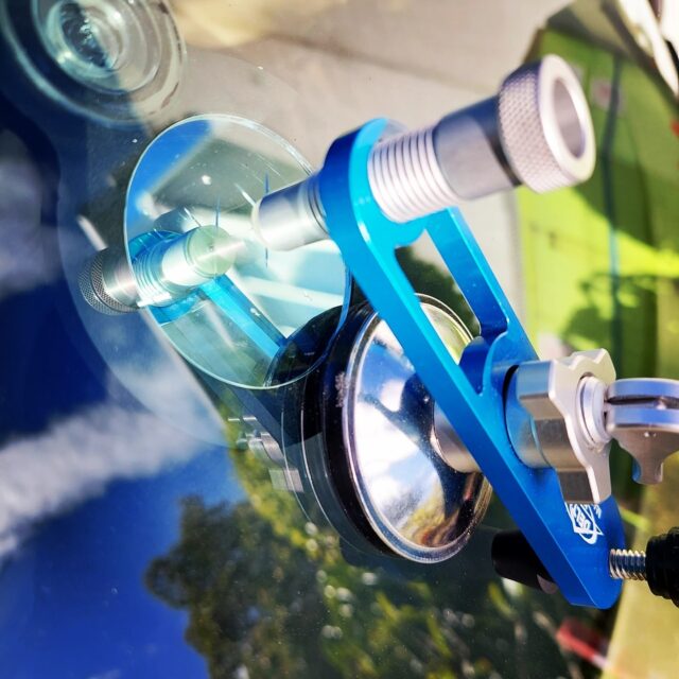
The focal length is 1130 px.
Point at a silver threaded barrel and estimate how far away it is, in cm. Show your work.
Pixel: (459, 157)
Opposite edges: (256, 233), (587, 109)
Apparent span = sqrt((587 - 256)**2 + (233 - 109)**2) = 353 px
Actual span ~ 6.8 cm
Distance from the camera = focal length * actual span / apparent span = 1130 * 6.8 / 353 = 21.8 cm
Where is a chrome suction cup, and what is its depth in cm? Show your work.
Pixel: (389, 445)
Opposite edges: (353, 309), (421, 561)
Apparent span = sqrt((421 - 353)**2 + (561 - 309)**2) = 261 px
Actual span ~ 6.6 cm
Distance from the camera = focal length * actual span / apparent span = 1130 * 6.6 / 261 = 28.6 cm
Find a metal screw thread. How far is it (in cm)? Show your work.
Pixel: (408, 176)
Opposite edges: (395, 137), (423, 215)
Apparent span = sqrt((423 - 395)**2 + (215 - 137)**2) = 83 px
Actual span ~ 1.7 cm
Distance from the camera = focal length * actual span / apparent span = 1130 * 1.7 / 83 = 23.1 cm
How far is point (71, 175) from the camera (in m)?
0.26
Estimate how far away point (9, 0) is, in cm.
25.6
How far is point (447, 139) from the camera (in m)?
0.22
